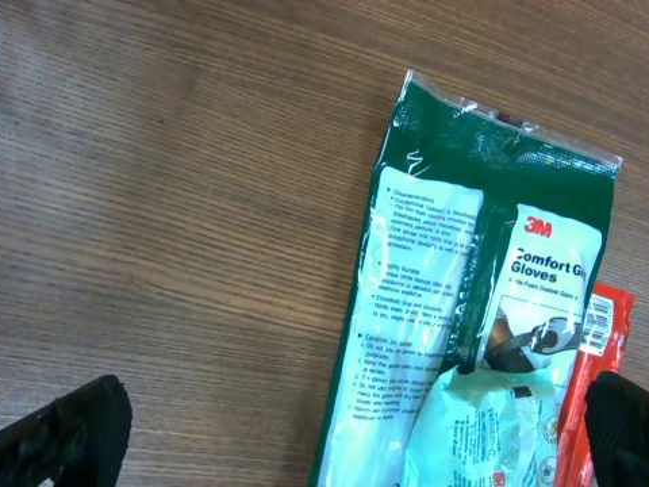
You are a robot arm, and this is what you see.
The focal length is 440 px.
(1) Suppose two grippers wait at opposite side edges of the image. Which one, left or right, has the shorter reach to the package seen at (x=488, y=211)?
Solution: Right
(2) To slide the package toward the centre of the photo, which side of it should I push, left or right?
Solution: Right
